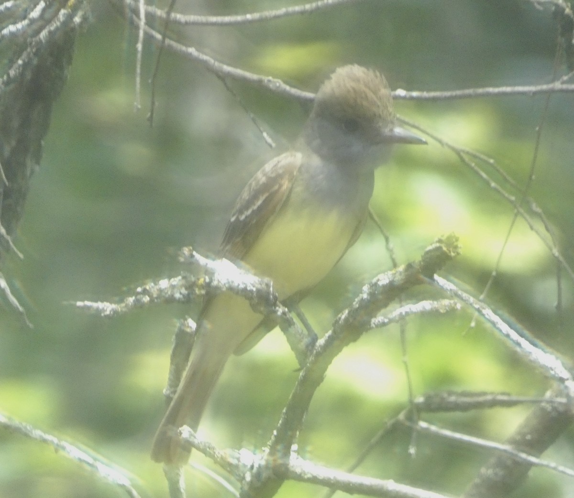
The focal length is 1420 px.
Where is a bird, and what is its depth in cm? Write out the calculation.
Location: (289, 228)
Edges: (154, 460), (381, 76)
Span in the image = √((381 − 154)² + (460 − 76)²) = 446 px
Real span ≈ 19.0 cm
Depth = focal length × real span / span in the image = 1420 × 19.0 / 446 = 60.5 cm
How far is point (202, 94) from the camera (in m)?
0.724
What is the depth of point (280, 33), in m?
0.735
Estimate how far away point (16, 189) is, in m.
0.557
